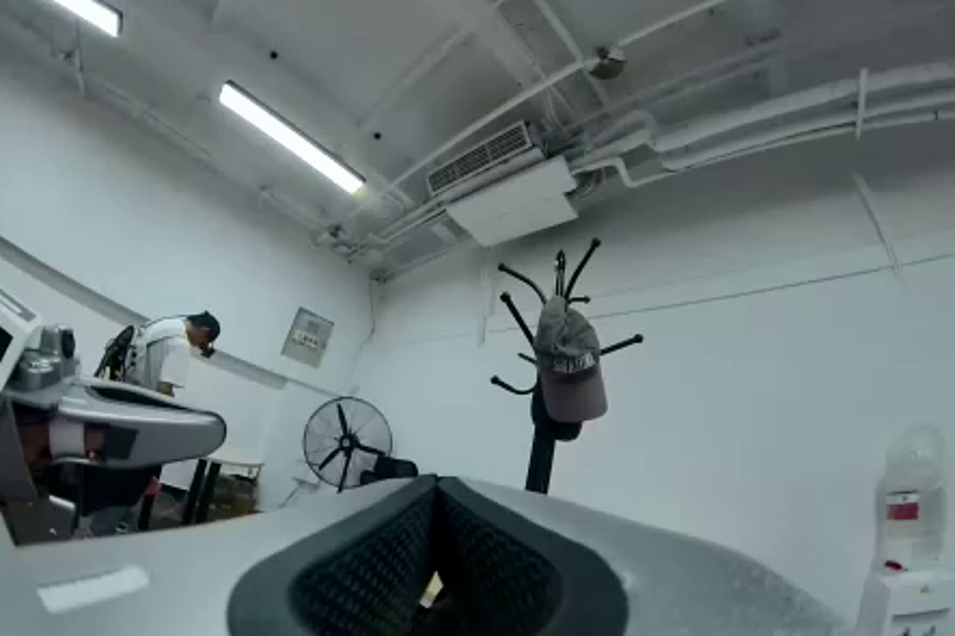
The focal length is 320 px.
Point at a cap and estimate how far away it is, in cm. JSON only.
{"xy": [570, 348], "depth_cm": 57.3}
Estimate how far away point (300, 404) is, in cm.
326.8
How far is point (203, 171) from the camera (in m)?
2.693
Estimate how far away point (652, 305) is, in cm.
166.6
